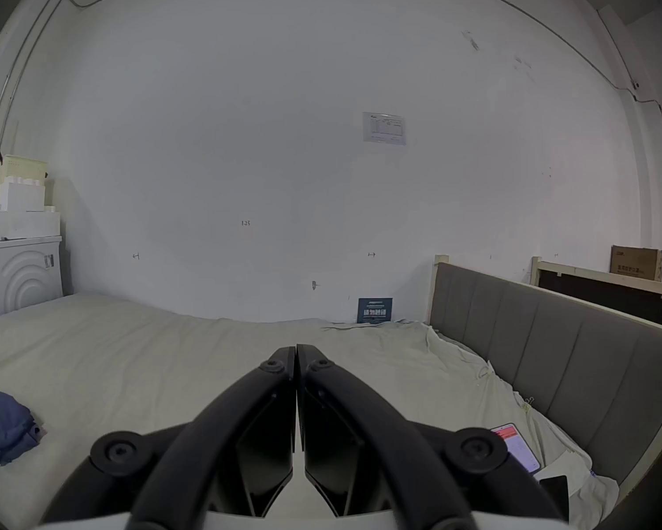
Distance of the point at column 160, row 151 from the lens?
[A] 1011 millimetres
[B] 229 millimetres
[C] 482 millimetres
[A]
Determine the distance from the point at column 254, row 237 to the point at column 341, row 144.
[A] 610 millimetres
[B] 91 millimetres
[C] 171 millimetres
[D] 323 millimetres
[A]
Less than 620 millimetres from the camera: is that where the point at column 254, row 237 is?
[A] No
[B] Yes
[A]
